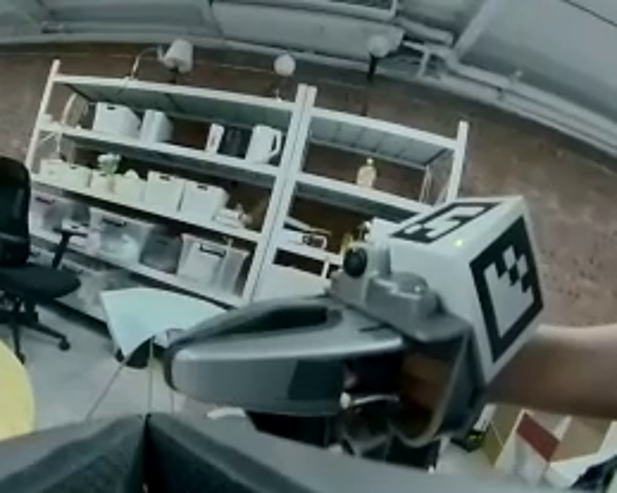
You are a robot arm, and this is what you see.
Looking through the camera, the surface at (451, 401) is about 0.17 meters away.
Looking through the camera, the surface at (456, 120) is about 3.00 meters away.
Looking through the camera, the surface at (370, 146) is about 2.73 meters away.
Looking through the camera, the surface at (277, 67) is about 2.30 meters away.
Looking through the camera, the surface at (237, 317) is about 0.20 meters away.
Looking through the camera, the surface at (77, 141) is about 2.41 meters away.
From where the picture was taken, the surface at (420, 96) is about 2.99 meters away.
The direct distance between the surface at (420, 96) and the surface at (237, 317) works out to 3.21 meters.
